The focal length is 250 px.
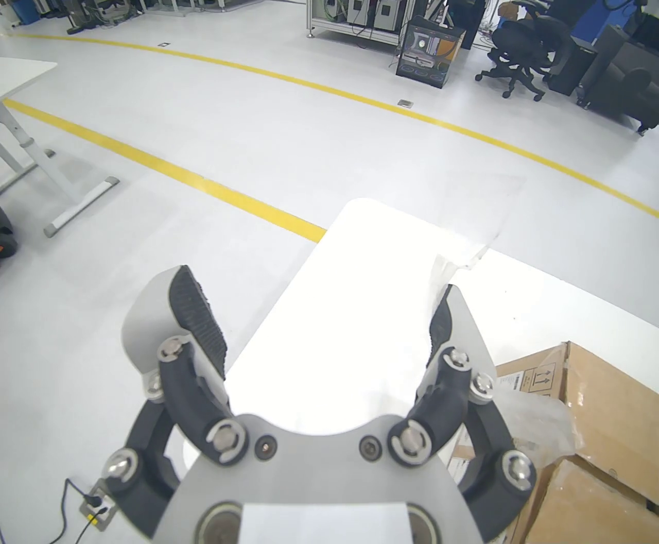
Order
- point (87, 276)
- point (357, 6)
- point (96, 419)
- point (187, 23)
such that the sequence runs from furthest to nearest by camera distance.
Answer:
point (187, 23)
point (357, 6)
point (87, 276)
point (96, 419)

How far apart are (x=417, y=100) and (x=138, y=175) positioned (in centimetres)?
215.9

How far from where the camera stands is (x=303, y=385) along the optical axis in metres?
0.370

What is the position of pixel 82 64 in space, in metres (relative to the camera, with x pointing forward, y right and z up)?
(2.168, -2.399, 2.105)

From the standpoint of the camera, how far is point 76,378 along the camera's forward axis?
2.866 ft

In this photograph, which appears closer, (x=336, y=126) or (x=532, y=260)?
(x=532, y=260)

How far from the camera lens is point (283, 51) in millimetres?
2324

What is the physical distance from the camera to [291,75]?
208.4 cm

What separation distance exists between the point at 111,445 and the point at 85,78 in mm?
3037

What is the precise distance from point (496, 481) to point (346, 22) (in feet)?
11.557

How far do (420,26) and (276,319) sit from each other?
2.768 meters

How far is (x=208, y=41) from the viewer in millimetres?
2415

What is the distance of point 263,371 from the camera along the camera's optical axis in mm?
378

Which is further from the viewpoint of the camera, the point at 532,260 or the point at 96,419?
the point at 532,260

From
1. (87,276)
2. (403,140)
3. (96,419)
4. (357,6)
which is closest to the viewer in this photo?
(96,419)

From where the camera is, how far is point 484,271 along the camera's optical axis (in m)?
0.481

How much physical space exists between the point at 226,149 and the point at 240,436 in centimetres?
181.2

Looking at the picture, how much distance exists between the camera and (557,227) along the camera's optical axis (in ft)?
4.588

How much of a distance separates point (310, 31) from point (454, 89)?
5.432 feet

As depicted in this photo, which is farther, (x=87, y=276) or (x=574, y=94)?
(x=574, y=94)

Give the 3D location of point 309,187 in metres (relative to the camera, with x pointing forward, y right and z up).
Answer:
(1.424, -0.061, 0.496)

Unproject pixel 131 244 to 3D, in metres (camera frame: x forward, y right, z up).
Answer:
(1.176, -0.929, 0.140)

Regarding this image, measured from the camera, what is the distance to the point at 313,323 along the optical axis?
418 mm
